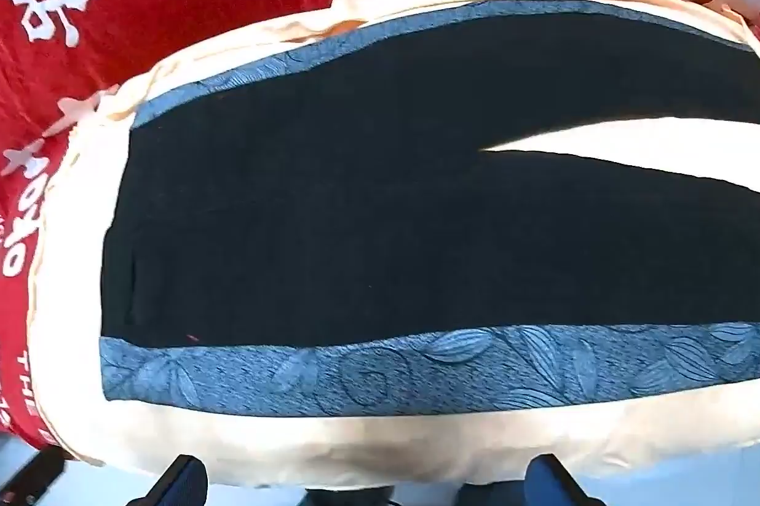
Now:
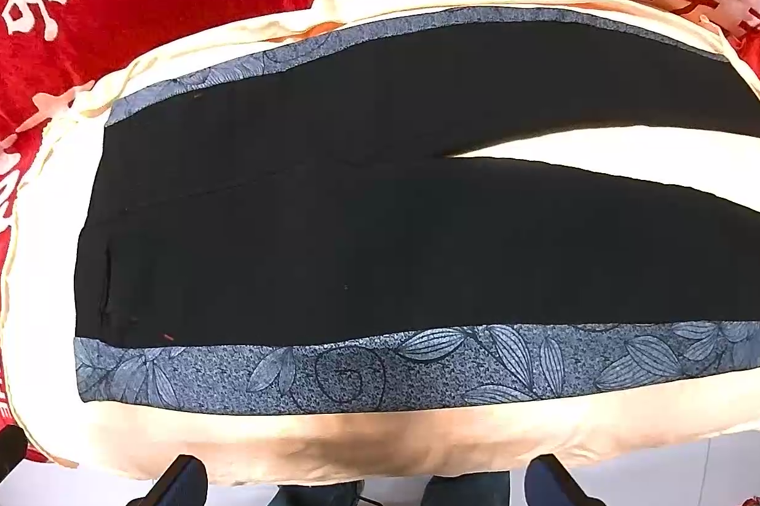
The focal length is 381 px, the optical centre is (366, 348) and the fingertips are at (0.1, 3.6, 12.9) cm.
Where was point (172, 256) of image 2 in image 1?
[197, 258]
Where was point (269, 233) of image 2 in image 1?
[294, 233]
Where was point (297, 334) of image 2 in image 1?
[320, 337]
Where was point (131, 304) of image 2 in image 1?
[156, 306]
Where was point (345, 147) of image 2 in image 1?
[371, 145]
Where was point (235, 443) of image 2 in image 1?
[258, 445]
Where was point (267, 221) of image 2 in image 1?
[292, 222]
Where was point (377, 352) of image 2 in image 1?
[403, 354]
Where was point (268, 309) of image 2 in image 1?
[292, 310]
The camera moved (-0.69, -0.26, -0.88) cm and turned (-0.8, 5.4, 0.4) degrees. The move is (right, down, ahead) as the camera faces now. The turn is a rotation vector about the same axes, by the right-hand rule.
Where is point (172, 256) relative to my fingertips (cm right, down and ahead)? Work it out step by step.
In image 1: (197, 258)
Lens distortion: too large to triangulate
Depth ~ 28.0 cm
Right of the camera ~ -16.1 cm
Down from the camera ~ -7.6 cm
From the fingertips = (right, down, depth) - fingertips = (-16.1, -7.6, 28.0) - (0.1, 3.6, 12.9) = (-16.2, -11.2, 15.1) cm
Between the fingers? no
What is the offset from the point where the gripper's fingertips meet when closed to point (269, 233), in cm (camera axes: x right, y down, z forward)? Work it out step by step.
In image 1: (294, 233)
Lens distortion: too large to triangulate
Depth ~ 27.0 cm
Right of the camera ~ -7.3 cm
Down from the camera ~ -8.7 cm
From the fingertips = (right, down, depth) - fingertips = (-7.3, -8.7, 27.0) - (0.1, 3.6, 12.9) = (-7.4, -12.3, 14.1) cm
Between the fingers? no
